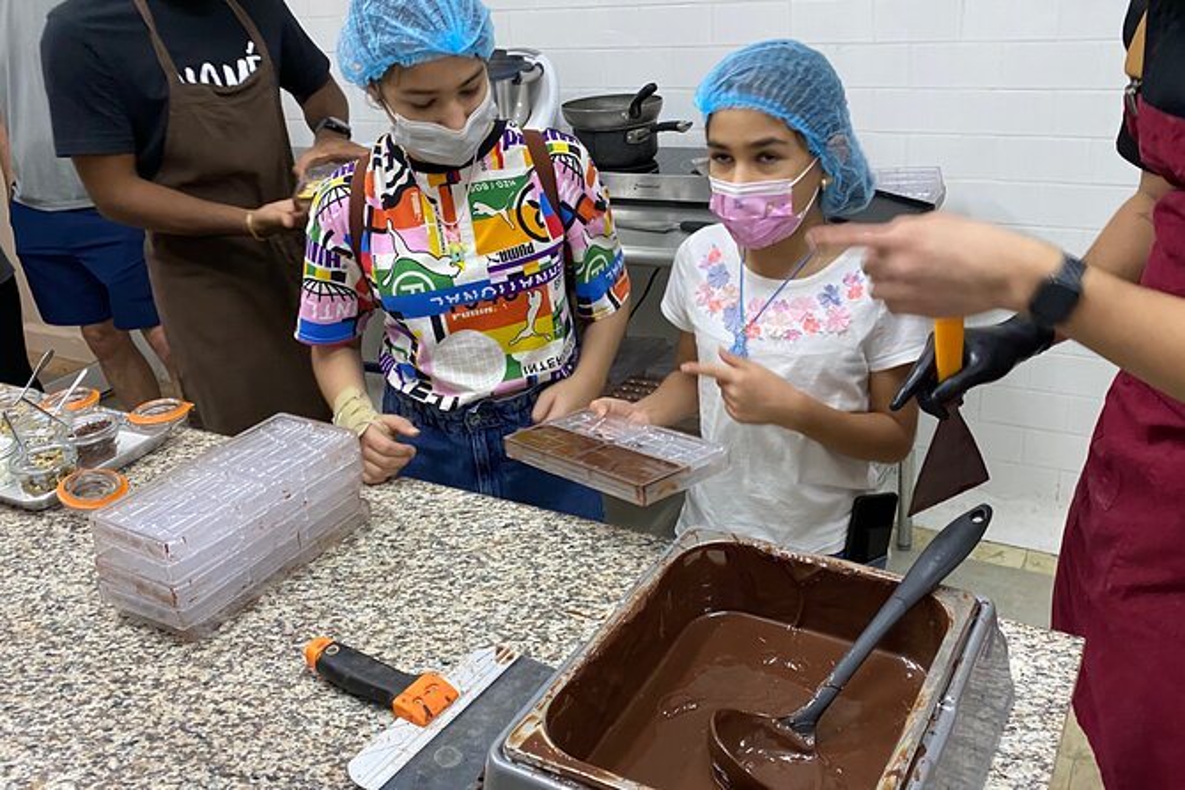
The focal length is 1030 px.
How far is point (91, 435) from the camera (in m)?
1.392
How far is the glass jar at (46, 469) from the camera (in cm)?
132.2
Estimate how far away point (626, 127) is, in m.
2.490
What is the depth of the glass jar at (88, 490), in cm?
131.1
